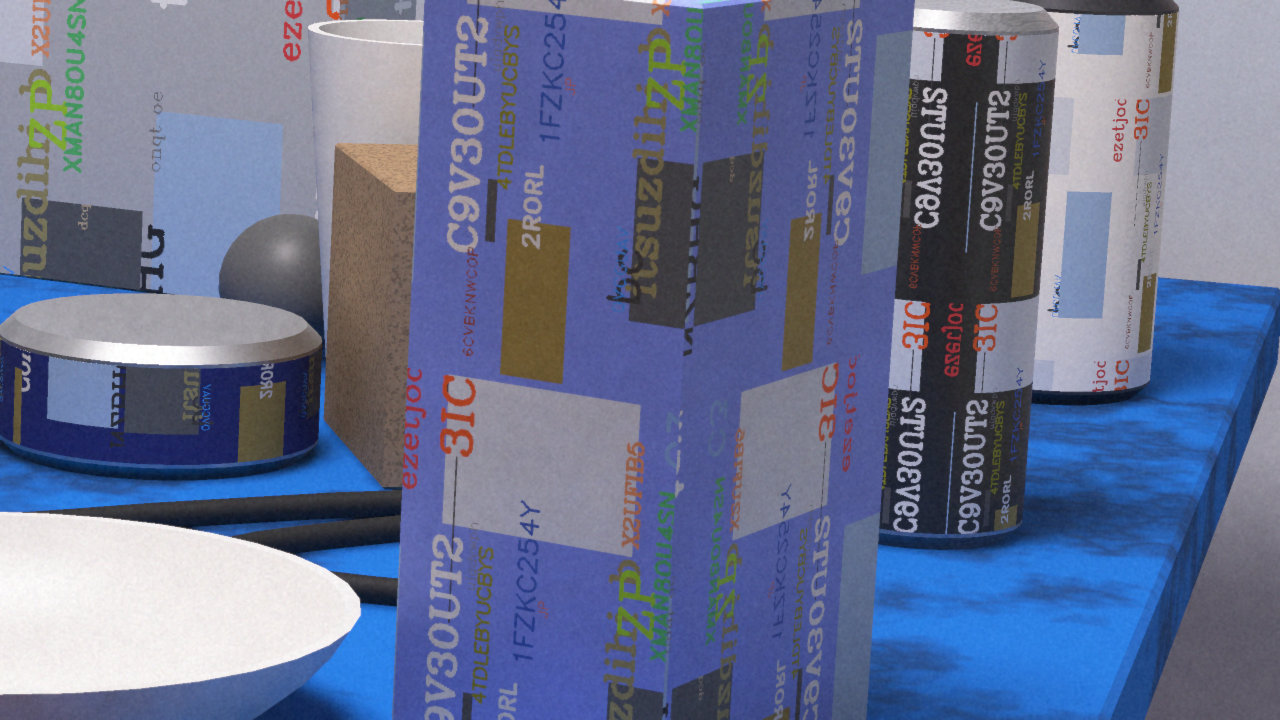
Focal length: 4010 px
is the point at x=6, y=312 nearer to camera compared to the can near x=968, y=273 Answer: no
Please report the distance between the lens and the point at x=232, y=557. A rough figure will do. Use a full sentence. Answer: The point at x=232, y=557 has a depth from the camera of 841 millimeters.
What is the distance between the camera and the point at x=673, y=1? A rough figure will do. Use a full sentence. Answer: The z-distance from the camera to the point at x=673, y=1 is 729 millimeters.
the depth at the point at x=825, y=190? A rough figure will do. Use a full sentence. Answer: The estimated depth of the point at x=825, y=190 from the camera is 781 millimeters.
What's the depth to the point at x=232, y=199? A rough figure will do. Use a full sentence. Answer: In this image, the depth of the point at x=232, y=199 is roughly 1280 millimeters.
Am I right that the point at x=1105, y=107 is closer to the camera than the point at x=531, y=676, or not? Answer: no
